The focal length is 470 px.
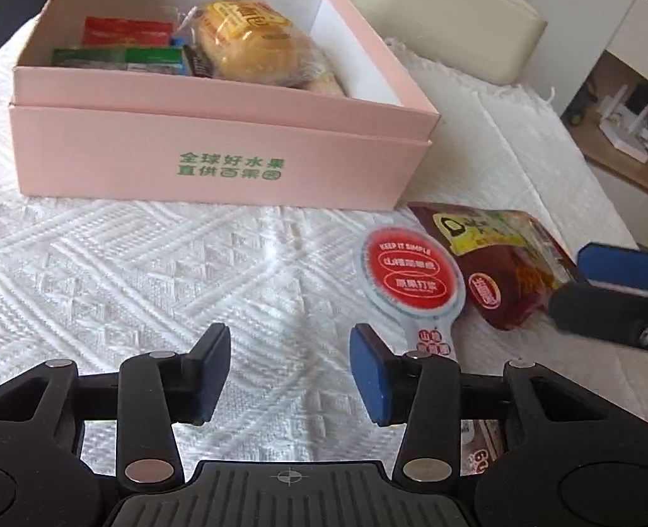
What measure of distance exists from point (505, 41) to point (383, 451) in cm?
45.0

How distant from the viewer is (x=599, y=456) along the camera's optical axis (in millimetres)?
61

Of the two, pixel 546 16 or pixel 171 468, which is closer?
pixel 171 468

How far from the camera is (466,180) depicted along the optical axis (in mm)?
328

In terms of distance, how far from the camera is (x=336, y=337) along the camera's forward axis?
204mm

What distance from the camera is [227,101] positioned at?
0.600 ft

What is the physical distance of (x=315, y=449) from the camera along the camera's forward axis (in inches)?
6.62

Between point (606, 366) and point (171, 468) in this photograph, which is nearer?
point (171, 468)

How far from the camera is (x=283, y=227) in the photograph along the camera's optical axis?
0.767 ft

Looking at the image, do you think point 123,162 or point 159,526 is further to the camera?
point 123,162

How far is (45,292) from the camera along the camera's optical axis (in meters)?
0.166

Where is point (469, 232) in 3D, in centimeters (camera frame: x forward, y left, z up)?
(26.2, -8.4, 1.7)

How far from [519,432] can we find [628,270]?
161 millimetres

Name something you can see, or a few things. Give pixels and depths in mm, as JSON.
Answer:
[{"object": "wrapped bun", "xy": [252, 41], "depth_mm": 247}, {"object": "cream bin", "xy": [444, 12], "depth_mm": 421}, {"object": "round red-labelled pouch", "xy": [410, 283], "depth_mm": 220}, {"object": "open pink box", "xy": [224, 145], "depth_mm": 198}, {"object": "red-yellow snack bag", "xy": [507, 265], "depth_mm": 250}]

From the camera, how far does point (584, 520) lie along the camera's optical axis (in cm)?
5.1

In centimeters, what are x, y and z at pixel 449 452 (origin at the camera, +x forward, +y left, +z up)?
(6.9, -2.0, -3.0)

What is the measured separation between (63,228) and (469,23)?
431 mm

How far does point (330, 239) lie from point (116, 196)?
0.354 feet
